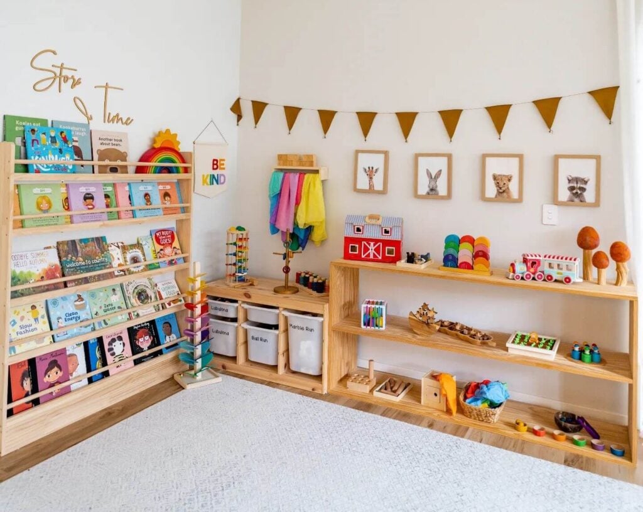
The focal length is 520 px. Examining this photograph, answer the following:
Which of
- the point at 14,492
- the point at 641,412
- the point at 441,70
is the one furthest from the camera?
the point at 441,70

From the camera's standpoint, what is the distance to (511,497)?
212 cm

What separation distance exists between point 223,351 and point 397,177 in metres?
1.58

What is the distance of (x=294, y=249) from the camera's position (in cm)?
348

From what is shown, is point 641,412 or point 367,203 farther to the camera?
point 367,203

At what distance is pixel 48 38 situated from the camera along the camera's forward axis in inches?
99.3

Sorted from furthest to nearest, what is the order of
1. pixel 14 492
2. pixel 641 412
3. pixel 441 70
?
1. pixel 441 70
2. pixel 641 412
3. pixel 14 492

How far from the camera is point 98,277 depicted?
2.84 metres

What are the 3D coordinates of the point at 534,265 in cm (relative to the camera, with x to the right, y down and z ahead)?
(106, 5, 261)

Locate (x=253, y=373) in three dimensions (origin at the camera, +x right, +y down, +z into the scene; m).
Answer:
(-0.42, 0.74, 3.29)

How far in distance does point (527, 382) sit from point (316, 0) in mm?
2674

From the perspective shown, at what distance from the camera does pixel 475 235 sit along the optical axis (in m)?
3.02

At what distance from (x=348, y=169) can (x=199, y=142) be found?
3.30ft

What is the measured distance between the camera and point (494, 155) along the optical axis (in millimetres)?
2900

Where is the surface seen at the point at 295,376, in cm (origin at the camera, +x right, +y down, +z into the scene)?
(-16, 74, 320)

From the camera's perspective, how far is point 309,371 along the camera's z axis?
3.16 m

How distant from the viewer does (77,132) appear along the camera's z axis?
2676mm

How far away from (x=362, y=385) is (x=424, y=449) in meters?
0.65

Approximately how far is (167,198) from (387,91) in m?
1.48

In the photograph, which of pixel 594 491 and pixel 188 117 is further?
pixel 188 117

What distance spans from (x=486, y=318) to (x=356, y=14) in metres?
2.01

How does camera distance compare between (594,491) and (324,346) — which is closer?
(594,491)

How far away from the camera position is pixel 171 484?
84.5 inches
